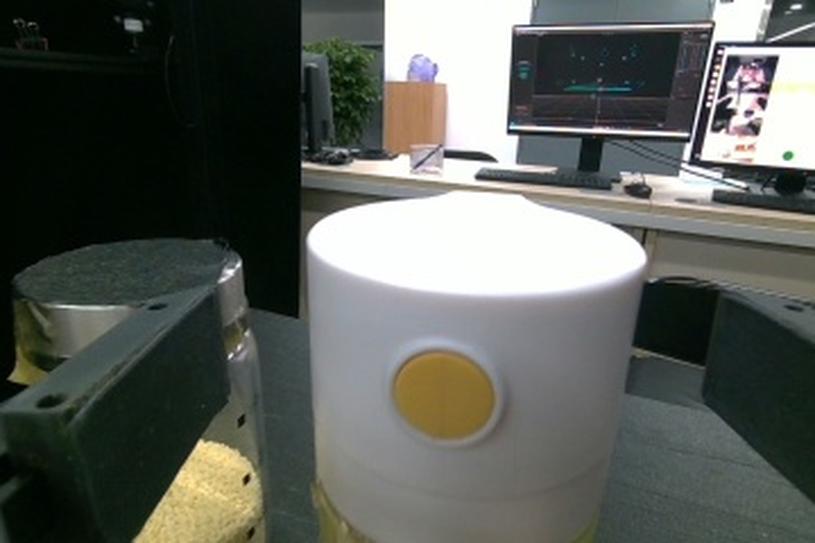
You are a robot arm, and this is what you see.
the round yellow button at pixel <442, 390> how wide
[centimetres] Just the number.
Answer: 1.4
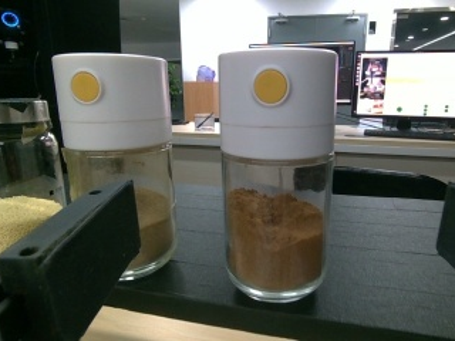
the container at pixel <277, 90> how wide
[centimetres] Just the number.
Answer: 5.3
